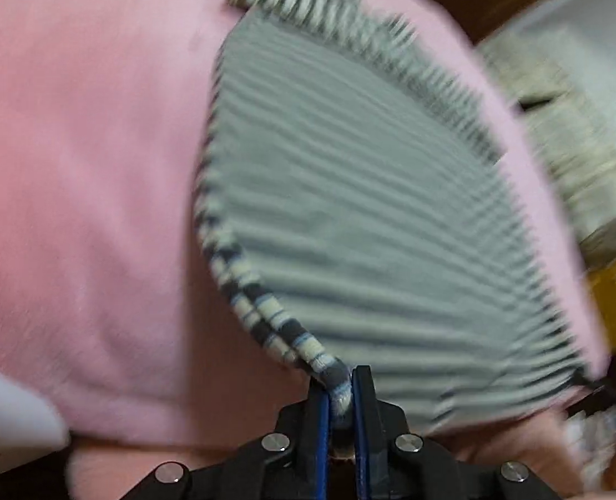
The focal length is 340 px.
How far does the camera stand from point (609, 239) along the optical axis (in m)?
0.990

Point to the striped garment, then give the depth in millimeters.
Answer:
(364, 224), 214 millimeters

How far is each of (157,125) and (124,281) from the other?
8.0 cm

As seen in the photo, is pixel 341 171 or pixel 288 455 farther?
pixel 341 171

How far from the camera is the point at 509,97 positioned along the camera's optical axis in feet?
4.687

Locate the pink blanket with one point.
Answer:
[47,164]

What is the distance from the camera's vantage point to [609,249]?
102.9 centimetres

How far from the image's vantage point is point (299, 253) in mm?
173

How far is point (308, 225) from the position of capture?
7.32 inches

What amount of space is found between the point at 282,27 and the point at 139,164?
238 mm

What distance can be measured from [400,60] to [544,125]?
132.1 cm

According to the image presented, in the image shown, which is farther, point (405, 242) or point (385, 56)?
point (385, 56)

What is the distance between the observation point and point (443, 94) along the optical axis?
1.526 feet

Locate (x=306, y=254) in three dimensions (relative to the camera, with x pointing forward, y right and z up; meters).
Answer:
(0.175, -0.001, -0.002)

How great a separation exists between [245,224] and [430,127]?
30.0cm

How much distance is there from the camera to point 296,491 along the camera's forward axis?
0.060 meters

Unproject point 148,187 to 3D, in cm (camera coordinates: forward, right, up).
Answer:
(13.9, -7.1, 2.9)

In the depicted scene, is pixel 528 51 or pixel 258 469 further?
pixel 528 51

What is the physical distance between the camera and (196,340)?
138 millimetres
